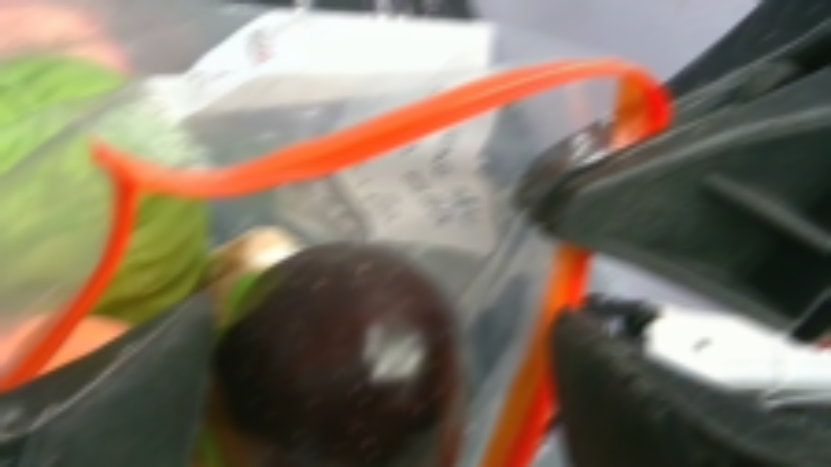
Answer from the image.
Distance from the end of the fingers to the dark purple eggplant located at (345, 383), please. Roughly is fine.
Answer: 2 cm.
